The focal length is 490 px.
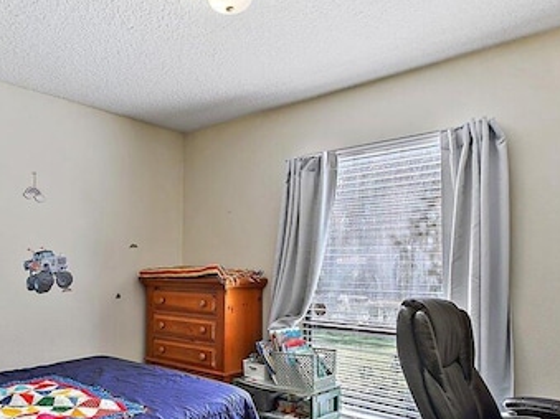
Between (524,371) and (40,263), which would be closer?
(524,371)

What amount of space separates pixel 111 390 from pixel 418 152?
2.25 m

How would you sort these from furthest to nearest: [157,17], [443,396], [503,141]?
[503,141] → [157,17] → [443,396]

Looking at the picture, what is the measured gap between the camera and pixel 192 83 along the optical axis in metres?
3.20

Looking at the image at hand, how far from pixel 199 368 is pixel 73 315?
3.24 ft

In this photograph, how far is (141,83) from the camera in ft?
10.4

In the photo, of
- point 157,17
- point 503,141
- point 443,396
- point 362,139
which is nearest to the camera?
point 443,396

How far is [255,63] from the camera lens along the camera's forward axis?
2952 millimetres

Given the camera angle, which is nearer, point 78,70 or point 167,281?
point 78,70

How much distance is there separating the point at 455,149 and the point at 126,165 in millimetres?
2344

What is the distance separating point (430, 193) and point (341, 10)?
3.96 feet

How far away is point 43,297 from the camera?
3.10 metres

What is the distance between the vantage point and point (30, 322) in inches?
118

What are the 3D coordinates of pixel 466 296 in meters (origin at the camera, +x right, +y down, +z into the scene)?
(0.99, 0.48, 2.76)

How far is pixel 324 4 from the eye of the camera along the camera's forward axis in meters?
2.35

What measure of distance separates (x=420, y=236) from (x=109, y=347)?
2340 millimetres

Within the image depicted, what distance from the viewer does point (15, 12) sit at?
87.9 inches

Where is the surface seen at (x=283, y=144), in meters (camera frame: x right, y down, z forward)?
(0.00, -0.47, 3.69)

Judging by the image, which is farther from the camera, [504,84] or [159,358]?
[159,358]

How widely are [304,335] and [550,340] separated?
4.77 ft

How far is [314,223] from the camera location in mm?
3395

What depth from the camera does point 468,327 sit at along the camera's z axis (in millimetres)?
2207

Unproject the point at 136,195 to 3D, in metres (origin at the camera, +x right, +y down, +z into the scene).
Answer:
(-1.17, -0.11, 3.84)
